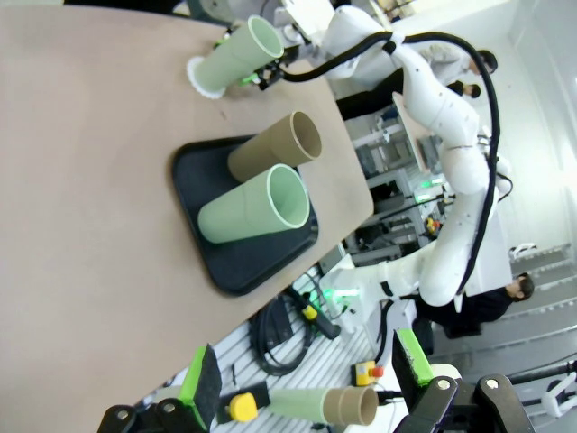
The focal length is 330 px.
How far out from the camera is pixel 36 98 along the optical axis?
0.318m

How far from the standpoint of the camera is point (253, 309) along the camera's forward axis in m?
0.547

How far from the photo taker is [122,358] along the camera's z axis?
34.7cm

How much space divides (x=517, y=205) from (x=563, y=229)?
72.5 cm

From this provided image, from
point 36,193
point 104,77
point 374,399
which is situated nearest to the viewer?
point 36,193

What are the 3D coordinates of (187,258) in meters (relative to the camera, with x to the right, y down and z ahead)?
(-0.150, 0.054, 0.468)

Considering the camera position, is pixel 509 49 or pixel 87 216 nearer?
pixel 87 216

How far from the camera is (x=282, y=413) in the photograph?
0.674 meters

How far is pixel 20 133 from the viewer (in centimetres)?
29.7

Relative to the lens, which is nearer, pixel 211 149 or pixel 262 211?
pixel 262 211

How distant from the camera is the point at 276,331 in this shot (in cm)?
76.4

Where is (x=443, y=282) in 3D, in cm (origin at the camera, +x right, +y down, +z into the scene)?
(40.0, 15.7, 77.8)

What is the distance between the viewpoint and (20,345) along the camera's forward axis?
0.251 metres

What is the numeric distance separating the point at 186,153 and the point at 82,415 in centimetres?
41.4

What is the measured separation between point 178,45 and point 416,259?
0.798m

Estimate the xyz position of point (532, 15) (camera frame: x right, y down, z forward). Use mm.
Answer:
(2750, -2324, 2399)

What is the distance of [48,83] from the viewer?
333mm

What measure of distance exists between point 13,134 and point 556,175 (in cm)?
457.1

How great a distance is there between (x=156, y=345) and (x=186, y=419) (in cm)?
35.3

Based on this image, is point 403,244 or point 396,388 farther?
point 403,244

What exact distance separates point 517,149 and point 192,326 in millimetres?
4285

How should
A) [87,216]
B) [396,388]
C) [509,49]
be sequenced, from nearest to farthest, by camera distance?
[87,216]
[396,388]
[509,49]

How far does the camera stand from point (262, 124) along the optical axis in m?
0.704
